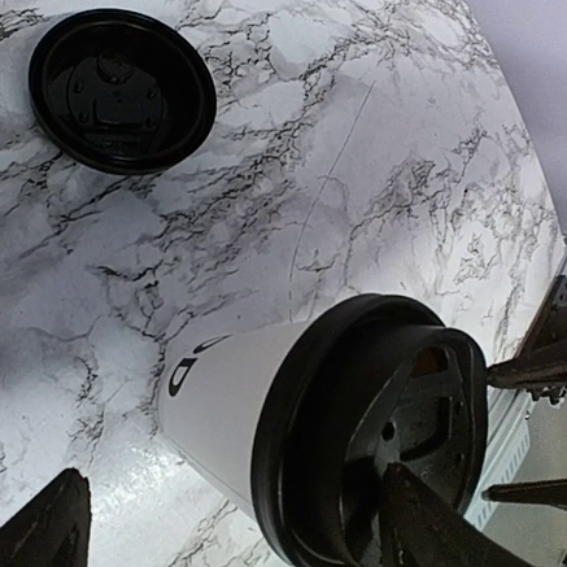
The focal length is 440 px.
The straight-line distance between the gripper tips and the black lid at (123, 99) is 176 millimeters.
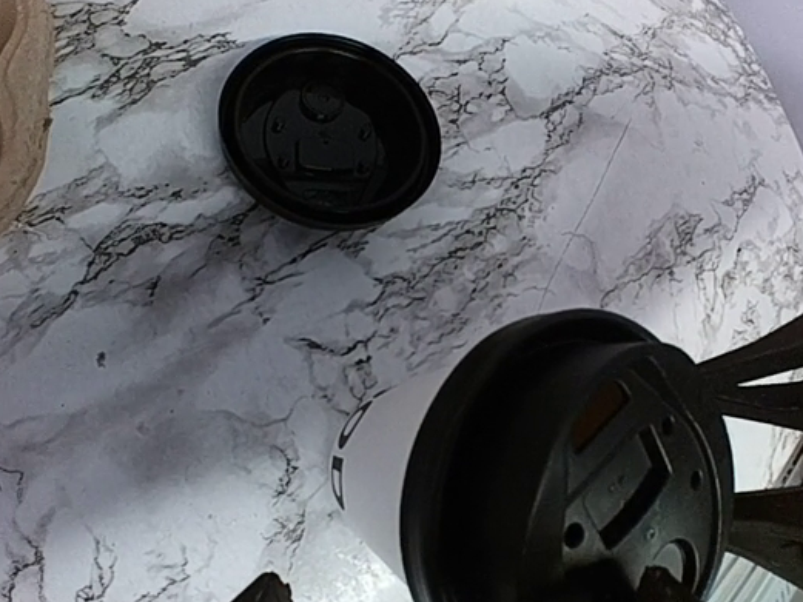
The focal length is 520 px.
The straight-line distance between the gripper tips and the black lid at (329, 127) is 186 millimeters.
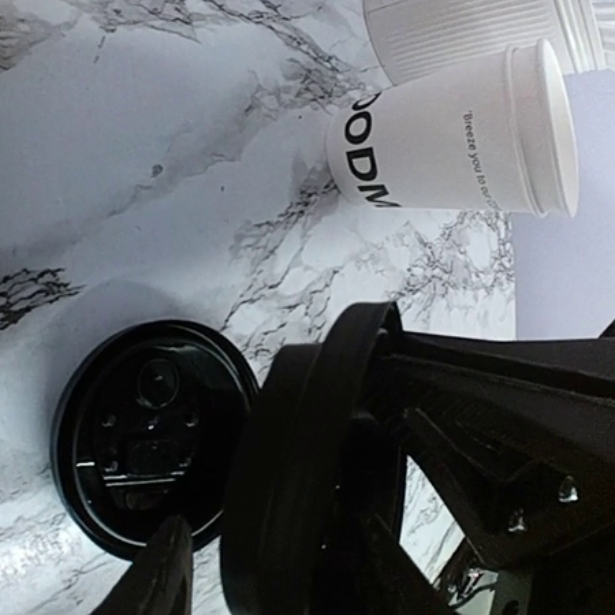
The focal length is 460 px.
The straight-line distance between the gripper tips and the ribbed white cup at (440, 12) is 305 millimeters.
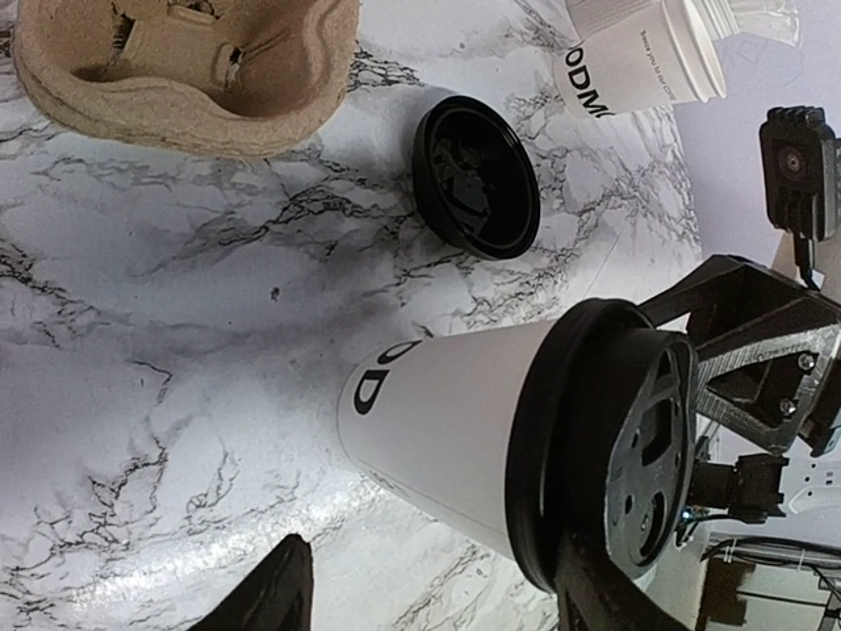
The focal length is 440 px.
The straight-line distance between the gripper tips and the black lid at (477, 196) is 187 millimeters.
